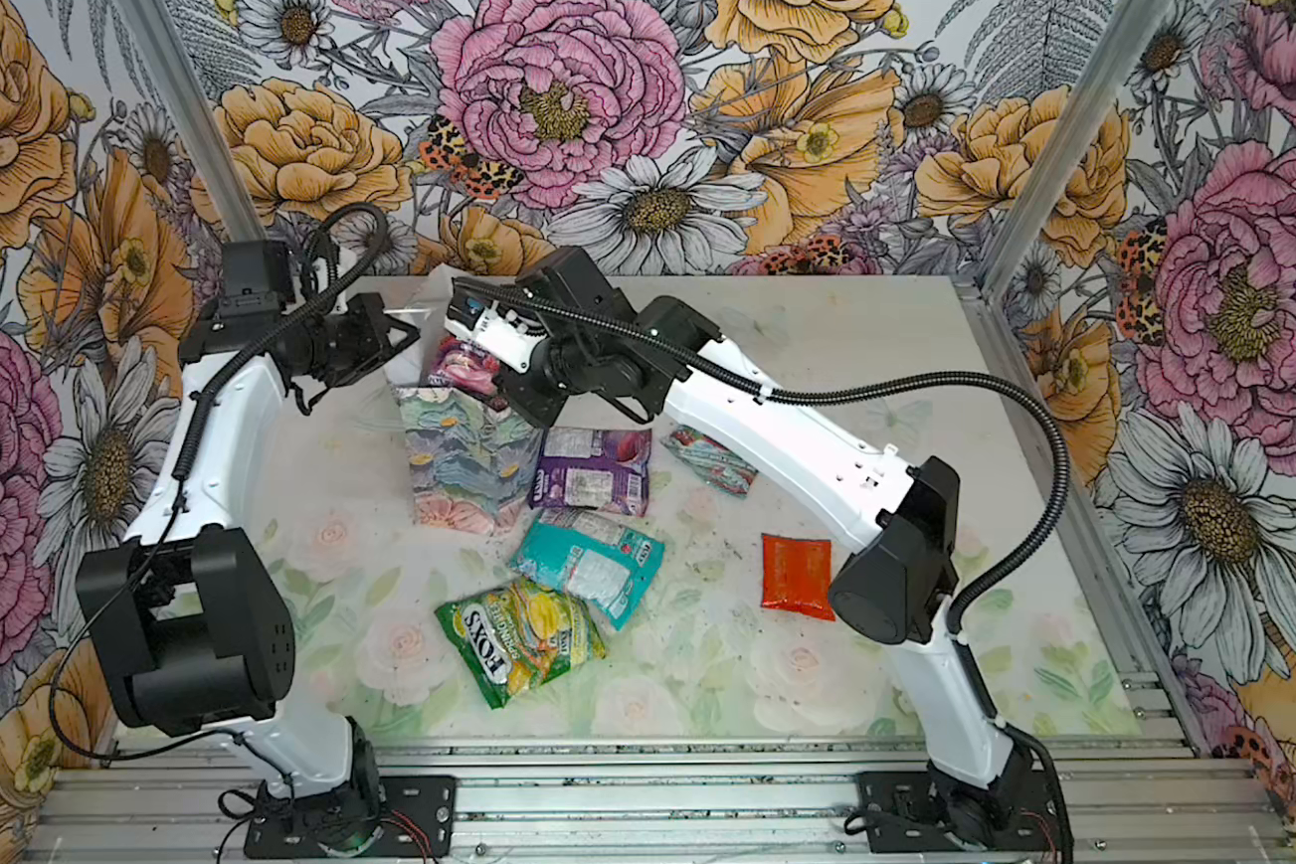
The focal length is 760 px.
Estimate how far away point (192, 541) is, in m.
0.458
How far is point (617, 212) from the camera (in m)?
1.171
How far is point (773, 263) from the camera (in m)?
1.266
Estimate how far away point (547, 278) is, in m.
0.617
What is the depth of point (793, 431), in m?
0.549
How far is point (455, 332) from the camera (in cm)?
71.1
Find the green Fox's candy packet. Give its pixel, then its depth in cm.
(524, 634), 84.1 cm
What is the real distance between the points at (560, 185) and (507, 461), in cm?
47.6
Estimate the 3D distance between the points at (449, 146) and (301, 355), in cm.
51.3
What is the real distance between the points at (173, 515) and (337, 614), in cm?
47.4
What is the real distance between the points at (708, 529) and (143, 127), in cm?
86.5
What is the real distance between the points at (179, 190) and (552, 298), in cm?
67.8
